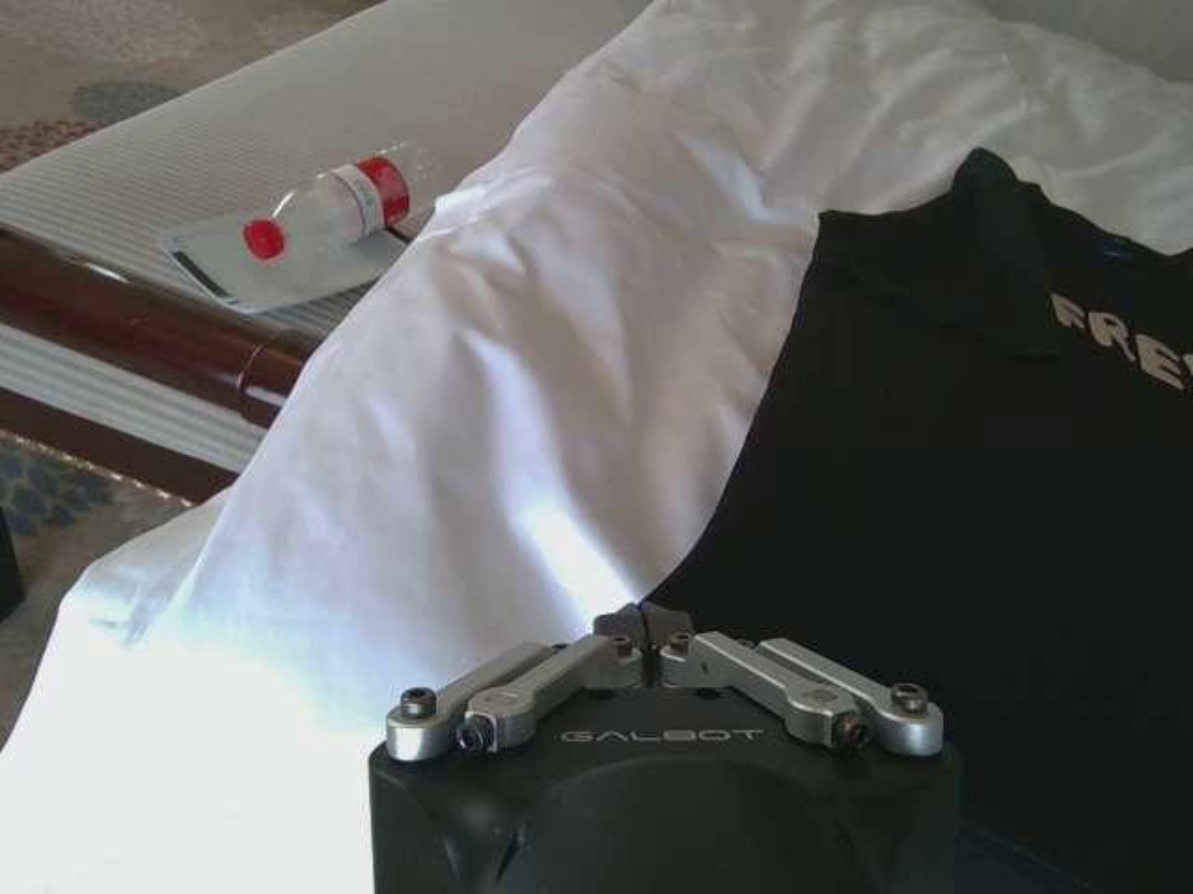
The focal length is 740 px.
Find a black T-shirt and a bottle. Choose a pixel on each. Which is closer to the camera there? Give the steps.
Black T-shirt: pixel (970, 485), depth ≈ 39.4 cm
Bottle: pixel (338, 203), depth ≈ 65.0 cm
Compare the depths: 39.4 < 65.0
Answer: black T-shirt
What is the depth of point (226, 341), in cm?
38.1
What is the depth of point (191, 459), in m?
0.56
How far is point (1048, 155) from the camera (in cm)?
83.1
